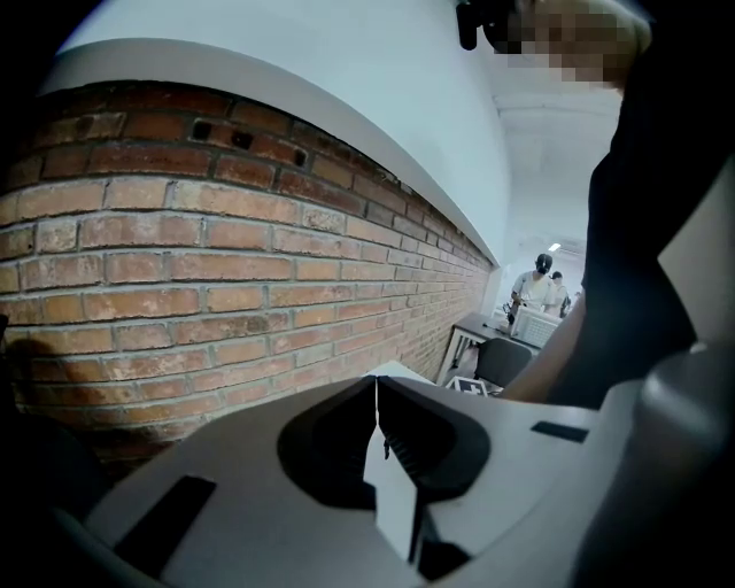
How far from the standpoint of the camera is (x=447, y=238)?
880 mm

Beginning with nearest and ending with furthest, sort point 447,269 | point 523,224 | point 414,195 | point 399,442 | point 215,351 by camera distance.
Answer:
point 399,442
point 215,351
point 414,195
point 447,269
point 523,224

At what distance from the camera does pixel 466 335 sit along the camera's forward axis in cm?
136.2

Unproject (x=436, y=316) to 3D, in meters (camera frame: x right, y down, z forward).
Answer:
(0.436, 0.148, 1.072)

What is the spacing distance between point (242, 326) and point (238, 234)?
18.1 centimetres

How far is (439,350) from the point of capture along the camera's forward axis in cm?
136.2

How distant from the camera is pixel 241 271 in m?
0.284

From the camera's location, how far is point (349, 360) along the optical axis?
1.861 ft

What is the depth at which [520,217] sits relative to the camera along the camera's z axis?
215.1cm

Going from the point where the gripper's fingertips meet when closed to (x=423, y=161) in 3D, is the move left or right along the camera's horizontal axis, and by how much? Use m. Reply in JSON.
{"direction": "right", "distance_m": 0.122}

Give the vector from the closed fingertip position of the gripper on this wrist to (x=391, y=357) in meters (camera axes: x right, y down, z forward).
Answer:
(0.092, 0.245, 0.663)

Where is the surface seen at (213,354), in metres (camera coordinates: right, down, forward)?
(-0.314, 0.122, 0.269)

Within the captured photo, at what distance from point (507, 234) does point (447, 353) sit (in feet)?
7.428

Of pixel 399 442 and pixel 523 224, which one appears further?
pixel 523 224

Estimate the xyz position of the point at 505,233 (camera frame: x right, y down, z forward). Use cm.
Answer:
(214.5, -94.4, 223.9)

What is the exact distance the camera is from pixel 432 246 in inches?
30.62

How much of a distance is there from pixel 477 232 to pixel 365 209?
71.5 centimetres

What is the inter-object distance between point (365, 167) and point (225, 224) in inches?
14.48

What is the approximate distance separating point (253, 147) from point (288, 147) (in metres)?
0.072

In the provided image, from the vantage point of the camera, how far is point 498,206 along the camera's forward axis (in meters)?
1.262

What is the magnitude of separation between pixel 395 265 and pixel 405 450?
0.577 meters

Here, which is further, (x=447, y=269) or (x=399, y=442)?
(x=447, y=269)

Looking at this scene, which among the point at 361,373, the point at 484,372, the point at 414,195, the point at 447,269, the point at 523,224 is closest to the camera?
the point at 414,195

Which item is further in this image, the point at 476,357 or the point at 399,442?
the point at 476,357

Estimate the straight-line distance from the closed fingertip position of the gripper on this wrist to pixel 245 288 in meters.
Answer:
0.317

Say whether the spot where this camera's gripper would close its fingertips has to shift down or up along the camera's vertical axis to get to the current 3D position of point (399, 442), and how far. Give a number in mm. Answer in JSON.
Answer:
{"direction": "down", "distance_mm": 33}

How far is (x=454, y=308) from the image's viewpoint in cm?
133.6
